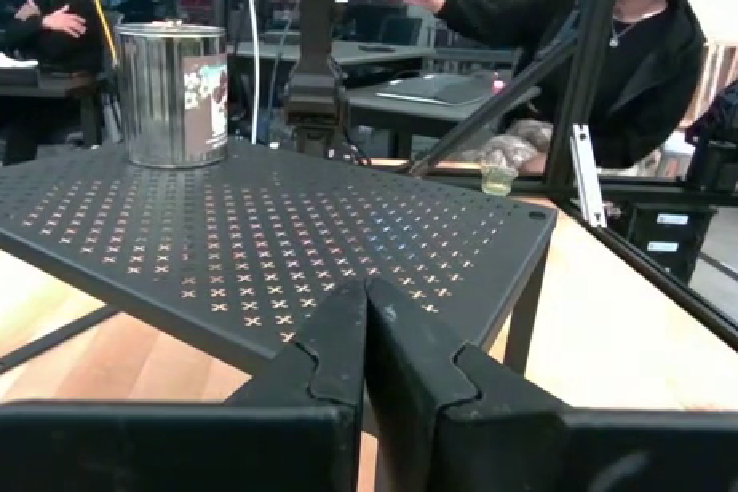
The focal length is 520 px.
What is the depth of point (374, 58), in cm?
157.7
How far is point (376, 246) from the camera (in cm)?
23.6
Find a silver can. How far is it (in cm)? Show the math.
Pixel: (173, 59)
Opposite edges: (120, 98), (226, 91)
Size in pixels = √((226 − 120)² + (98 − 91)²) = 106 px
Real size ≈ 7.2 cm
Depth = focal length × real size / size in pixels = 520 × 7.2 / 106 = 35.3 cm
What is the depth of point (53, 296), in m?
0.461
